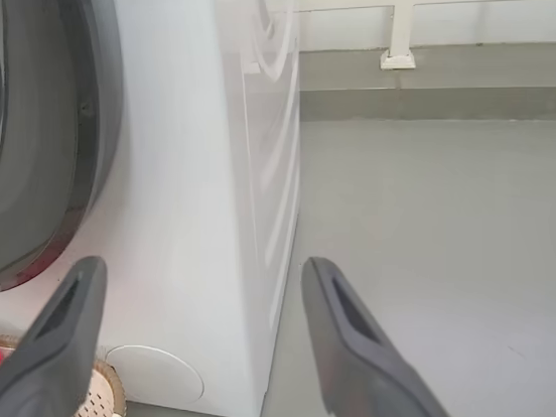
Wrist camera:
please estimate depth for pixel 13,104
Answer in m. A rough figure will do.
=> Close to 0.31 m.
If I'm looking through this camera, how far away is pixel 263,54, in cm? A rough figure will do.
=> 46 cm from the camera.
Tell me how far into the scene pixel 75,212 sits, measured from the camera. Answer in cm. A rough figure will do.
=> Estimated at 35 cm.
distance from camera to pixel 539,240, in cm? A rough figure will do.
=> The camera is 87 cm from pixel 539,240.
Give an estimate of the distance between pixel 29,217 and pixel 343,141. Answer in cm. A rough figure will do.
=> roughly 89 cm
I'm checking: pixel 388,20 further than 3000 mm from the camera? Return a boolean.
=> False
